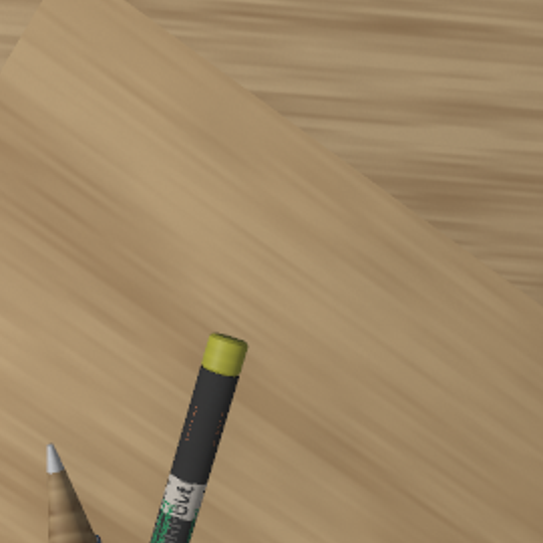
Relative to the camera, the marker @ [190, 473] sits at a depth of 8.1 in.
The camera is separated from the spot at [188, 67] by 8.5 in.
By my estimate, the spot at [515, 280] is 9.0 in from the camera.
Straight-line distance, the spot at [515, 280] to the marker @ [190, 473]: 4.7 in.
The estimated depth of the spot at [155, 401] from the camera is 8.5 in.
Taking depth into account, the spot at [155, 401] and the spot at [262, 445] are 1.5 in apart.
